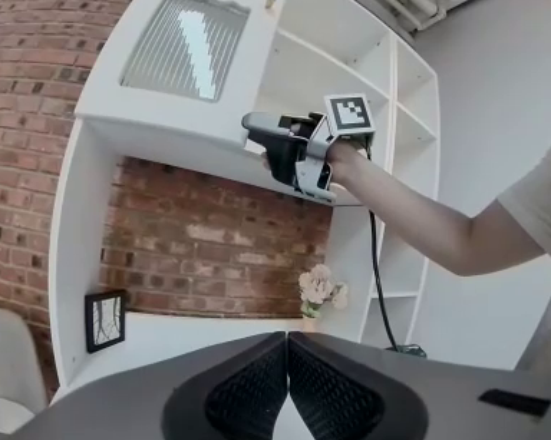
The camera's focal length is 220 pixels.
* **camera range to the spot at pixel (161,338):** 54 centimeters
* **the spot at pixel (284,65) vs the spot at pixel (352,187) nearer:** the spot at pixel (352,187)
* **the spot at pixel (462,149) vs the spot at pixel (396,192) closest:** the spot at pixel (396,192)
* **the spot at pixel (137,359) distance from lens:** 50 centimeters
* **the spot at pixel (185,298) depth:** 65 centimeters
